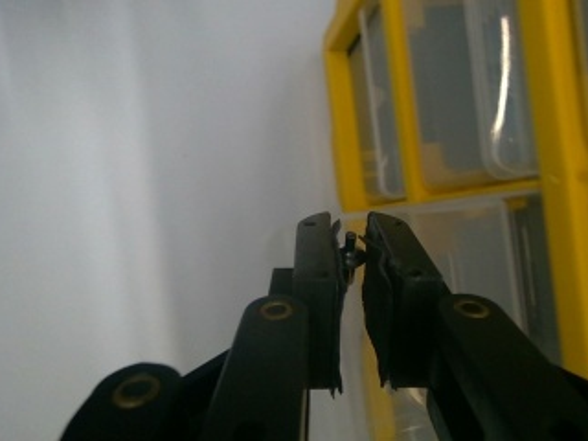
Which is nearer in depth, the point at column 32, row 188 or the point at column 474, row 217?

The point at column 474, row 217

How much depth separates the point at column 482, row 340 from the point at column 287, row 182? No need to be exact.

Approximately 0.25 meters

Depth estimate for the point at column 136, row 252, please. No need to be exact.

Approximately 0.30 meters

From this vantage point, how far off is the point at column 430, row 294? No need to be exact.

Approximately 0.08 meters

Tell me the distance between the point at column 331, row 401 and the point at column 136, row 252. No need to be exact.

Approximately 0.19 meters

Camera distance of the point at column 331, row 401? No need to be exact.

Approximately 0.32 meters

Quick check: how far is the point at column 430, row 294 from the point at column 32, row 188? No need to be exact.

Approximately 0.30 meters

